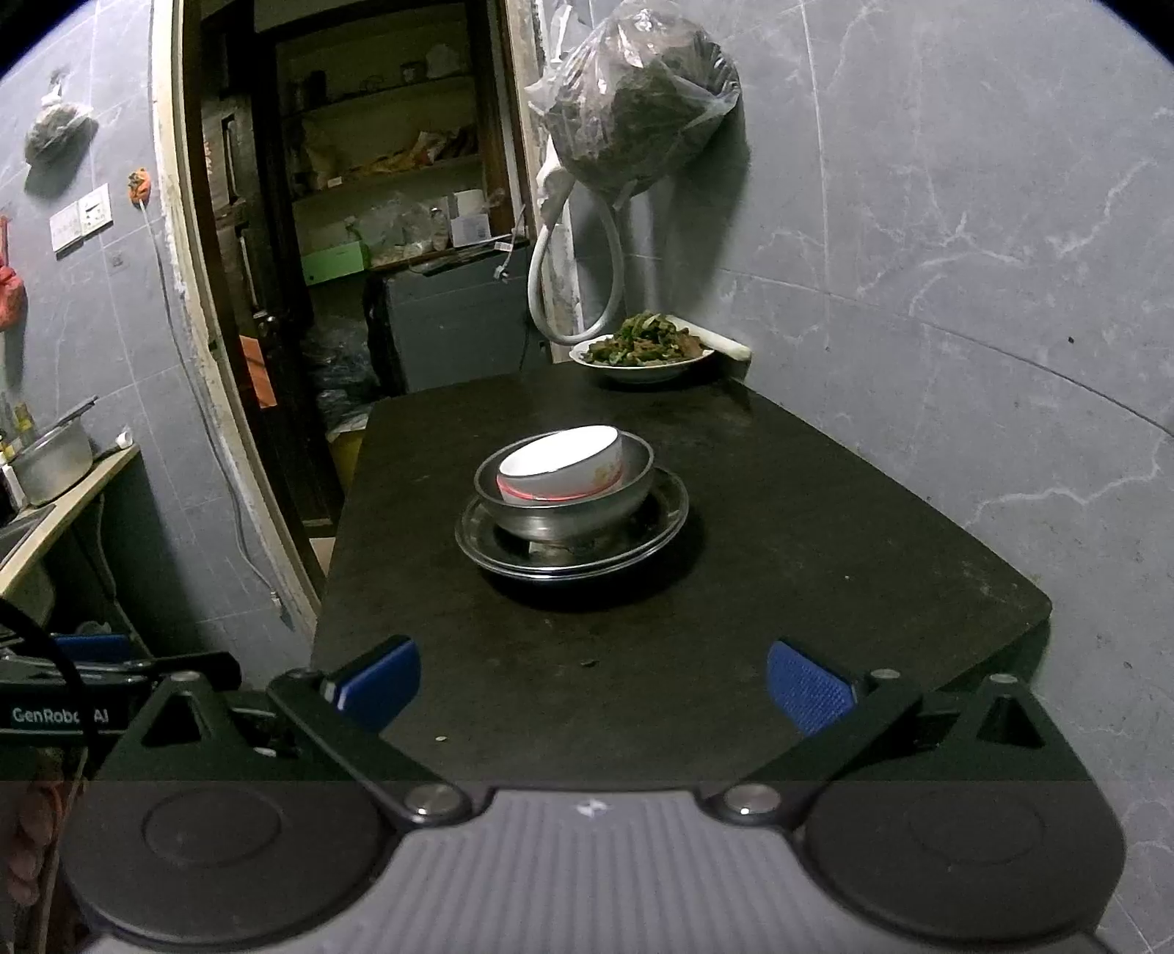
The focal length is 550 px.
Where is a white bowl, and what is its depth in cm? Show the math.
Position in the image: (580, 461)
Edge pixels: (496, 478), (622, 455)
Size in pixels = √((622 − 496)² + (478 − 455)²) = 128 px
Physical size ≈ 8.5 cm
Distance from the camera = focal length × physical size / size in pixels = 550 × 8.5 / 128 = 36.5 cm
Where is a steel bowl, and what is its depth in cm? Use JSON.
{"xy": [577, 518], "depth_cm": 34.4}
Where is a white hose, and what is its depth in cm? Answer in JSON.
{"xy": [552, 213], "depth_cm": 80.1}
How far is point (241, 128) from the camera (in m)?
1.15
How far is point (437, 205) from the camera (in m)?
1.93
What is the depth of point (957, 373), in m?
0.34
